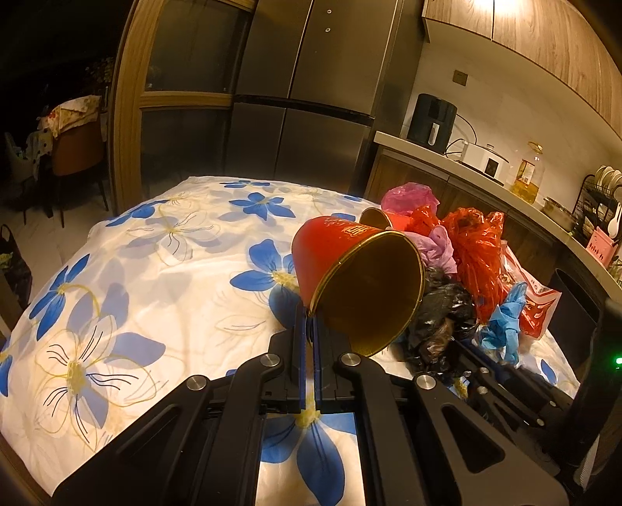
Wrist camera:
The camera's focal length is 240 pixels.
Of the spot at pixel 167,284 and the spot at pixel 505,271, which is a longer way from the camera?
spot at pixel 505,271
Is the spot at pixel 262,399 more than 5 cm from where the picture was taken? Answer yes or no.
Yes
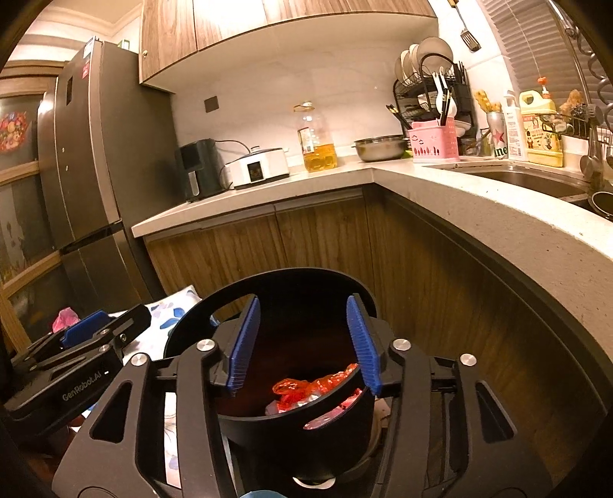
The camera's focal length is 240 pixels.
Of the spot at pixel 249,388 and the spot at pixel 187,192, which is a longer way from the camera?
spot at pixel 187,192
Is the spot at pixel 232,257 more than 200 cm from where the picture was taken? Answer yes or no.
No
